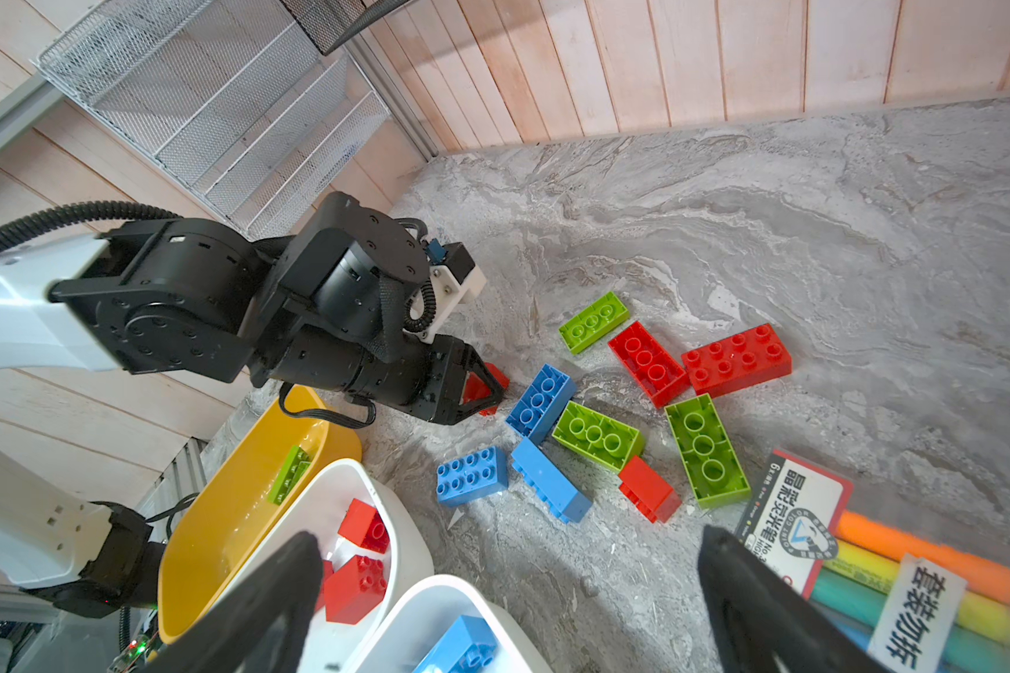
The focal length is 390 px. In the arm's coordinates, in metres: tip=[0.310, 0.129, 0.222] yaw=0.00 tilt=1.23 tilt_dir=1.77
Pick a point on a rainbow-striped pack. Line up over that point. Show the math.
Rainbow-striped pack: pixel (803, 517)
Going straight down, the gripper lands at: (676, 629)
Offset right in the picture ≈ 0.085 m
Offset up in the picture ≈ 0.042 m
Picture right, in the arm's axes = (cos(yaw), sin(yaw)) = (cos(0.00), sin(0.00)) = (1.000, 0.000)
Picture up, in the arm's axes = (-sin(yaw), cos(yaw)) = (0.000, 1.000)
Move = offset right × picture right + offset up × picture up = 0.085 × (1.000, 0.000) + 0.042 × (0.000, 1.000) = (0.085, 0.042) m
Goal = tip + move = (0.310, 0.129) + (0.085, 0.042) = (0.395, 0.171) m
Length of the move = √(0.085² + 0.042²) = 0.095 m
Lined up to begin with (within 0.02 m)? 0.095 ≥ 0.02, so no
